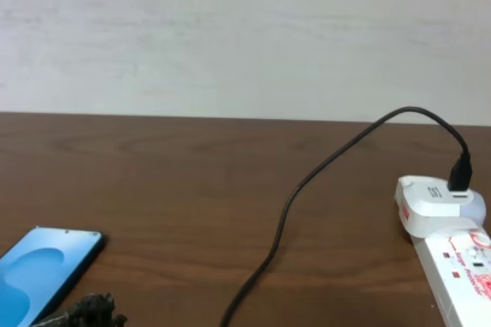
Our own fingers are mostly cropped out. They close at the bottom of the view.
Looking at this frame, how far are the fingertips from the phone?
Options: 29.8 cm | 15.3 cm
29.8 cm
